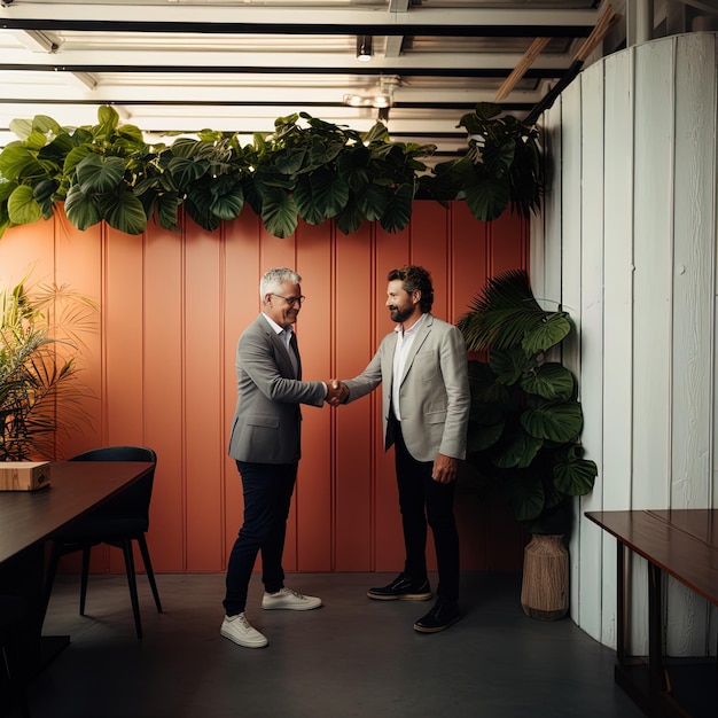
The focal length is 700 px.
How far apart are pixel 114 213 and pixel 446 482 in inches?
102

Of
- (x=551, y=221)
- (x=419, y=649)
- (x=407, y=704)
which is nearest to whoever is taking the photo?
(x=407, y=704)

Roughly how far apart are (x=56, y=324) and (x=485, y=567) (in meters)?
3.27

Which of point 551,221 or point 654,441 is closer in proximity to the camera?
point 654,441

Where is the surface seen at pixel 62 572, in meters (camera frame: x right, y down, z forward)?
(-1.96, 1.41, 4.65)

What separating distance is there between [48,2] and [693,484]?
4.00 meters

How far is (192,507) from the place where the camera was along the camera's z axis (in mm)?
4680

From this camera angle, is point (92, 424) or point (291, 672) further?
point (92, 424)

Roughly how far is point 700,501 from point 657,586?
0.70m

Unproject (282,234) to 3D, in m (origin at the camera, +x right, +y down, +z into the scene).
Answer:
(-0.48, -0.78, 4.42)

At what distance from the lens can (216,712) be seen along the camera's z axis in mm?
2842

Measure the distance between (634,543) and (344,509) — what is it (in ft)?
7.69

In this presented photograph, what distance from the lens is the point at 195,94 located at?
16.1 feet

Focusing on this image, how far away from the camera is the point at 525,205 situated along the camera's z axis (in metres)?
4.20

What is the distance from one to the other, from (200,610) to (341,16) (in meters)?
3.33

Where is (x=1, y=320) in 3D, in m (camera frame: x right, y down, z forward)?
(-2.29, -0.25, 4.52)

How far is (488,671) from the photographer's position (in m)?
3.21

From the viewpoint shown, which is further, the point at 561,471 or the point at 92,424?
the point at 92,424

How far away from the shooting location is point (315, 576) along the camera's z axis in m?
4.62

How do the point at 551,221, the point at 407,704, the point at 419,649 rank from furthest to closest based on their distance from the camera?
the point at 551,221
the point at 419,649
the point at 407,704

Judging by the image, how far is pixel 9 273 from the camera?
4.66 m

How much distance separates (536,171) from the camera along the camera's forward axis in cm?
407

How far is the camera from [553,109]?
4.06 m
